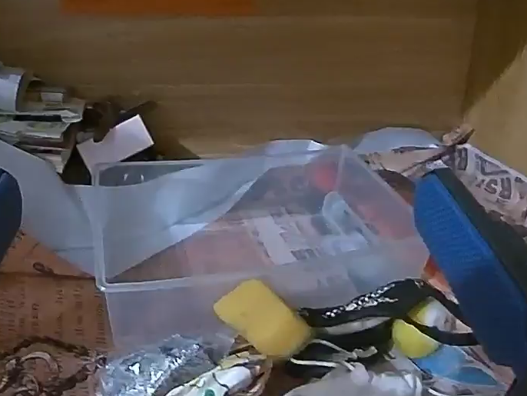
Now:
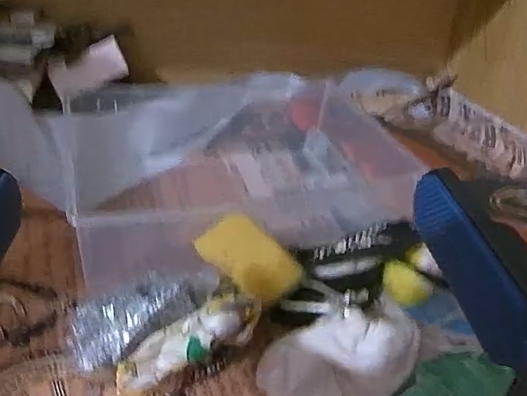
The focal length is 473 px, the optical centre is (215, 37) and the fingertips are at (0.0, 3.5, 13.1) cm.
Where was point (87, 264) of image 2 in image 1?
[115, 325]
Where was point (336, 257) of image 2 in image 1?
[346, 316]
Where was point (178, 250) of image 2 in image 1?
[200, 313]
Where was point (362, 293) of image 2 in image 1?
[369, 349]
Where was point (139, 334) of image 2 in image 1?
[161, 387]
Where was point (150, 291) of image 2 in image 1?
[173, 349]
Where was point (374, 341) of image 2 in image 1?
[377, 392]
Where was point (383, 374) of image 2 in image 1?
out of view
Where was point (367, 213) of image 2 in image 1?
[382, 272]
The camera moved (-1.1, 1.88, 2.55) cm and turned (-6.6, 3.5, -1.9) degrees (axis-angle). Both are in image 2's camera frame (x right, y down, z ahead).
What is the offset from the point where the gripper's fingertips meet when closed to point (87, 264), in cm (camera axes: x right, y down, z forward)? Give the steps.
Same point in image 1: (115, 325)
Lens distortion: too large to triangulate
Estimated depth ≈ 26.2 cm
Right of the camera ≈ -8.0 cm
Down from the camera ≈ 14.1 cm
Offset = (right, down, depth) - fingertips = (-8.0, 14.1, 26.2) - (0.0, 3.5, 13.1) = (-8.0, 10.6, 13.1) cm
Is that point where the fingertips would close? no
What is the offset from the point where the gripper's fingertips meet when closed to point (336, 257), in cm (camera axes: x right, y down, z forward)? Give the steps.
Same point in image 1: (346, 316)
Lens distortion: too large to triangulate
Estimated depth ≈ 25.4 cm
Right of the camera ≈ 7.2 cm
Down from the camera ≈ 13.1 cm
Offset = (right, down, depth) - fingertips = (7.2, 13.1, 25.4) - (0.0, 3.5, 13.1) = (7.2, 9.6, 12.3) cm
Is that point where the fingertips would close? no
